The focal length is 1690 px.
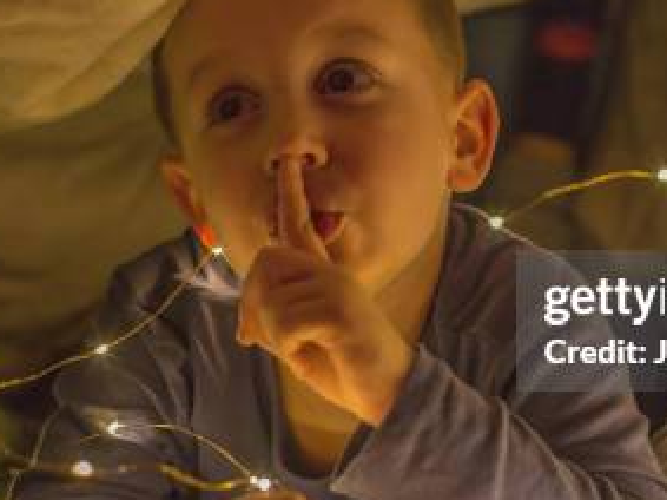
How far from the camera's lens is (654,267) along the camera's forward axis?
1219mm

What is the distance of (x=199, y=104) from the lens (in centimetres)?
100

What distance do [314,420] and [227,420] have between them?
5cm

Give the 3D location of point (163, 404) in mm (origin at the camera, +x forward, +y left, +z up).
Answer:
(1055, 105, -95)

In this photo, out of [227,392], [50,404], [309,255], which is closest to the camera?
[309,255]

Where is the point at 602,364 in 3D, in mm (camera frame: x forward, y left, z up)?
(1010, -160, -68)

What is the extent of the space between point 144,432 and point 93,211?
0.24 m

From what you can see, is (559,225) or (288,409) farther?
(559,225)

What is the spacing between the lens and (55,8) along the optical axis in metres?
0.99

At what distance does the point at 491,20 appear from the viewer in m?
1.30

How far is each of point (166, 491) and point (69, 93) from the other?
263 mm

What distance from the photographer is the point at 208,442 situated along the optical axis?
3.41 ft

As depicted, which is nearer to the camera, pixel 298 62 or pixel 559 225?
pixel 298 62

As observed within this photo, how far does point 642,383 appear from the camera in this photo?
1.12 metres

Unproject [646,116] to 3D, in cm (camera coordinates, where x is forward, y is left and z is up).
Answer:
(133, -25, 11)

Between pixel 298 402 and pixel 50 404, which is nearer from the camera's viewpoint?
pixel 298 402

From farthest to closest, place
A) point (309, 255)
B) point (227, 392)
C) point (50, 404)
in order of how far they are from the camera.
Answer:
1. point (50, 404)
2. point (227, 392)
3. point (309, 255)

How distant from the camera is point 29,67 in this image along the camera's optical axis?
41.5 inches

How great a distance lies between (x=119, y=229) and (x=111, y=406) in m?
0.22

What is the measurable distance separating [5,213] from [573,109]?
1.49ft

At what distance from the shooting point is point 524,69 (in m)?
1.32

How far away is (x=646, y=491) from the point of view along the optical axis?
37.7 inches

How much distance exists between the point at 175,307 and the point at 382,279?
0.55ft
